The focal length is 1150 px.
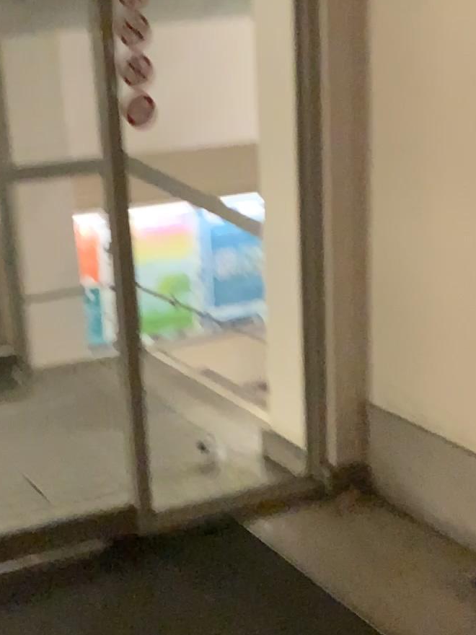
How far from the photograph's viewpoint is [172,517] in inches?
144

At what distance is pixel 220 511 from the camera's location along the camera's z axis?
371 centimetres

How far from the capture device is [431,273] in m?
3.33

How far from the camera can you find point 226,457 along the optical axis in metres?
4.08

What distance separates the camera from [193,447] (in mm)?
4165

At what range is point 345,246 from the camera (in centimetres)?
356

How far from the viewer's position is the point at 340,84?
347 cm

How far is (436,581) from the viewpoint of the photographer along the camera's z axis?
10.5ft

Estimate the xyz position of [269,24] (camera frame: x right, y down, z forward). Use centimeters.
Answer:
(9, -88, 351)

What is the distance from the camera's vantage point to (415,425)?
11.6 ft
